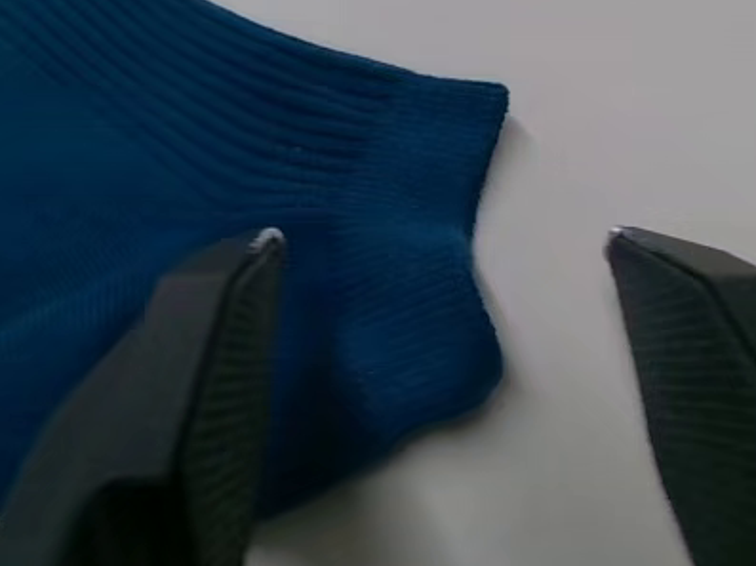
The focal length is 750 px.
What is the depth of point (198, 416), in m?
0.06
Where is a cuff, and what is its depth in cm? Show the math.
Location: (427, 178)
Edges: (336, 262), (473, 265)
Span in the image = √((473 - 336)² + (265 - 262)²) = 137 px
True span ≈ 2.3 cm
Distance from the camera = focal length · true span / span in the image = 750 · 2.3 / 137 = 12.6 cm
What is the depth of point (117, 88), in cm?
14.7
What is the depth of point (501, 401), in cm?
10.2
